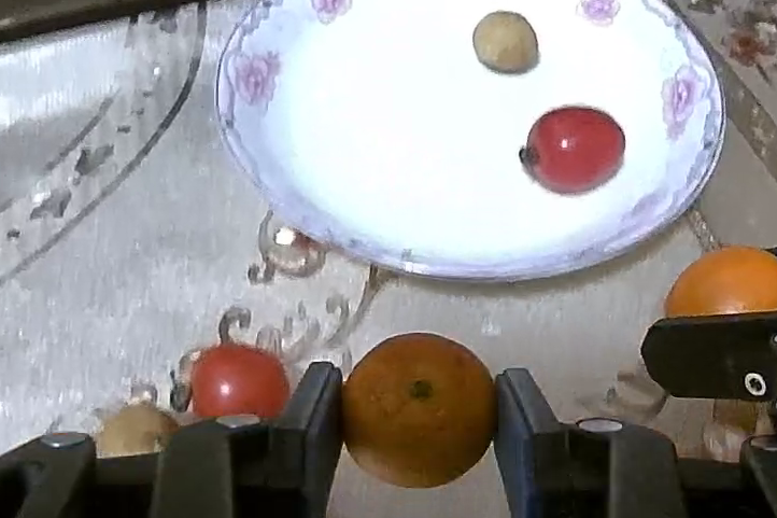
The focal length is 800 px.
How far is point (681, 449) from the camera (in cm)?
21.9
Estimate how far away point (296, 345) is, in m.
0.244
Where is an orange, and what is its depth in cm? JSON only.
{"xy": [419, 410], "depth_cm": 13.5}
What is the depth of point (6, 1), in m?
0.315
